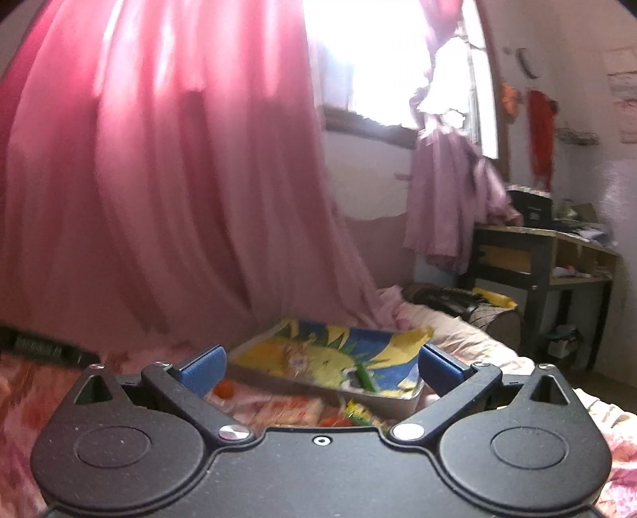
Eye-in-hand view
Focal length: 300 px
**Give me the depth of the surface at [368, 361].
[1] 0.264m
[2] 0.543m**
2

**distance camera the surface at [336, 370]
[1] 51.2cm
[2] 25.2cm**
1

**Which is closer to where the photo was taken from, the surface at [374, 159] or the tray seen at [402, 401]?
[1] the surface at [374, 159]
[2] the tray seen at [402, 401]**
2

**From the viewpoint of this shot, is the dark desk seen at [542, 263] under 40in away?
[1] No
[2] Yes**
2

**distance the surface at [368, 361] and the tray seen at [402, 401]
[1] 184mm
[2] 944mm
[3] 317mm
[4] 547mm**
1

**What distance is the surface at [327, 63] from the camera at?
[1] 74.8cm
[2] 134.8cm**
1

